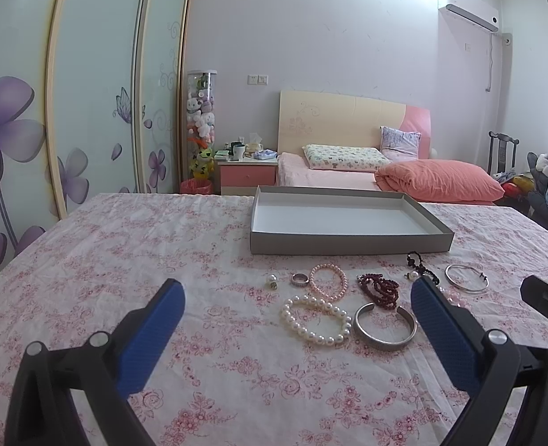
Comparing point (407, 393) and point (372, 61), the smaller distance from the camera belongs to point (407, 393).
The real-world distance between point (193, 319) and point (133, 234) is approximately 23 cm.
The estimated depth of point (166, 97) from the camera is 183 cm.
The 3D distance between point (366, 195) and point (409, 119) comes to 218 cm.
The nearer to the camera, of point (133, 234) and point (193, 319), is point (193, 319).
